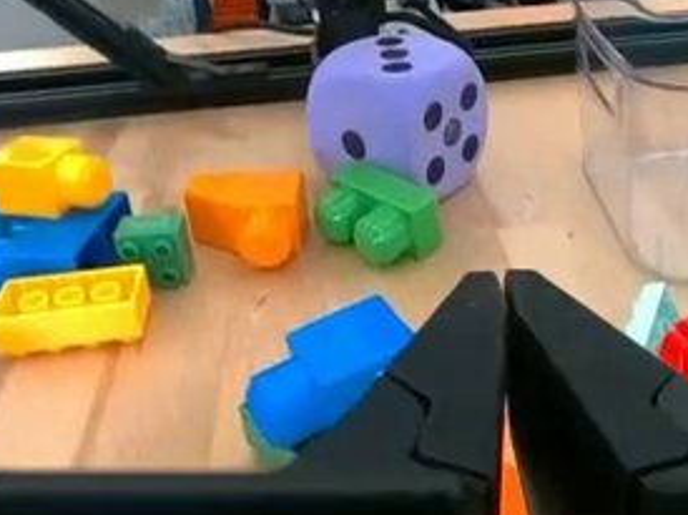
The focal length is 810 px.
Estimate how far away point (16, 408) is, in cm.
33.4
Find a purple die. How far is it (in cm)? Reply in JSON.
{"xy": [395, 86], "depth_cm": 43.2}
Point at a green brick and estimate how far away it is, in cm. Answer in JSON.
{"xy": [149, 234], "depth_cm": 39.2}
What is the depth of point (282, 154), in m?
0.534
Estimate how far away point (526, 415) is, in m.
0.088
